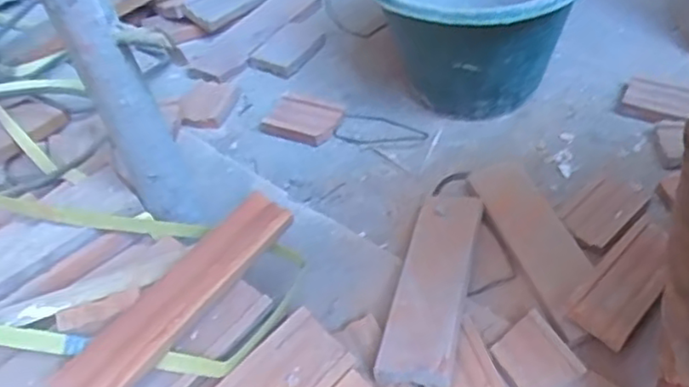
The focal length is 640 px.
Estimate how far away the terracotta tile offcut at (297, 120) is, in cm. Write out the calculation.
Edges: (271, 110), (336, 128)
Actual size ≈ 8.3 cm
Apparent size = √((336 - 271)² + (128 - 110)²) = 67 px
Depth = focal length × actual size / apparent size = 640 × 8.3 / 67 = 79.3 cm
